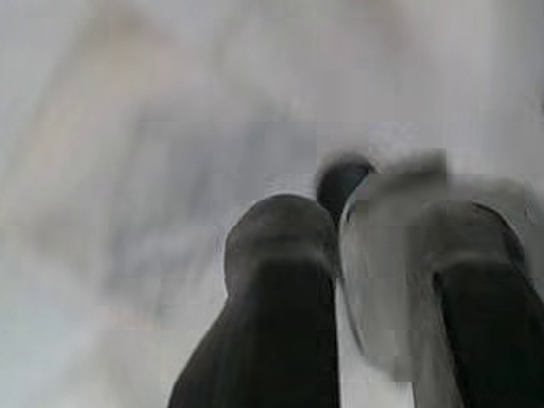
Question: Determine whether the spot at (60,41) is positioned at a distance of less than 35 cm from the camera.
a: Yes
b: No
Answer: b

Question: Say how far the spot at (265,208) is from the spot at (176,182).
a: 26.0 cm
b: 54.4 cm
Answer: b

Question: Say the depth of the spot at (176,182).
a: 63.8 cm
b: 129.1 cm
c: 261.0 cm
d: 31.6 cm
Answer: a

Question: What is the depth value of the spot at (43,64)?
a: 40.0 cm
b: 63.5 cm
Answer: b

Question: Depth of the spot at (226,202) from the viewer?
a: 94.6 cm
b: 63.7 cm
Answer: b

